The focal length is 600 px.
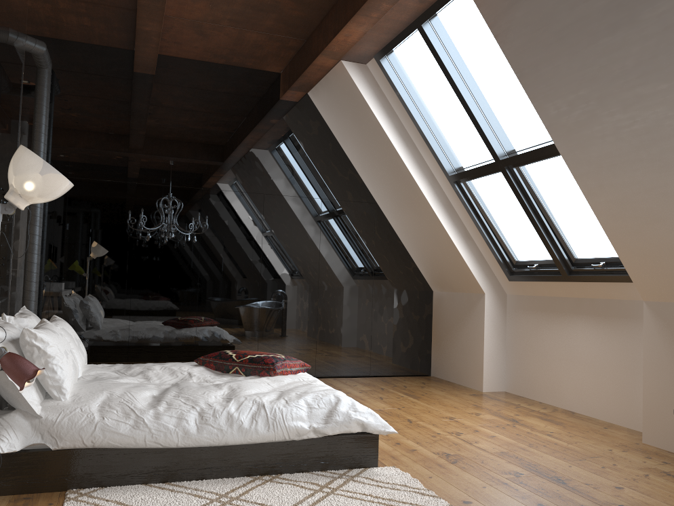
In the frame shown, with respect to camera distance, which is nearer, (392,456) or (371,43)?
(392,456)

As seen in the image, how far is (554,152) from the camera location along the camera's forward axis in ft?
14.6

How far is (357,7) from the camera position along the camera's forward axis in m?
4.47

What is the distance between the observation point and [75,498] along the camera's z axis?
9.11ft

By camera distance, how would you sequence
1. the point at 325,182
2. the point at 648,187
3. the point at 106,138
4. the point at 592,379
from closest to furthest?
1. the point at 648,187
2. the point at 592,379
3. the point at 106,138
4. the point at 325,182

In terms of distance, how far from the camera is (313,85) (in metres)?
6.17

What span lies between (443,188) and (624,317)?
2084 mm

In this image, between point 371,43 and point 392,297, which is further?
point 392,297

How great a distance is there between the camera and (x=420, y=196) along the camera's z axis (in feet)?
19.9

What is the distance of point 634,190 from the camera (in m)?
3.77

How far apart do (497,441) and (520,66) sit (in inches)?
99.3

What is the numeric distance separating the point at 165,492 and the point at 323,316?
12.9 feet

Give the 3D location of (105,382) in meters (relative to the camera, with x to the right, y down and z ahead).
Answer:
(-1.32, 0.73, 3.41)

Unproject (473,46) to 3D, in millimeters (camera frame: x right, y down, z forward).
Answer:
(1039, -1570, 4581)

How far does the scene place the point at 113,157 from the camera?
238 inches

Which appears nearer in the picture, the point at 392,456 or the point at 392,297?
the point at 392,456

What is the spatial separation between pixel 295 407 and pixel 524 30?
2.66 meters

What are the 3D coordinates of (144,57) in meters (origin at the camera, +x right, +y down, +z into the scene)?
(-1.84, -1.87, 5.73)

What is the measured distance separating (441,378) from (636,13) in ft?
15.4

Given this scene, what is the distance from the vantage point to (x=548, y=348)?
5.62 meters

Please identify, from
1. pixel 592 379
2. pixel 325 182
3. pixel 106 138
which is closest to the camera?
pixel 592 379

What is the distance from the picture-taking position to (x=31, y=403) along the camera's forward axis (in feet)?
9.45

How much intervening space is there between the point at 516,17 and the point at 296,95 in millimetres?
3207
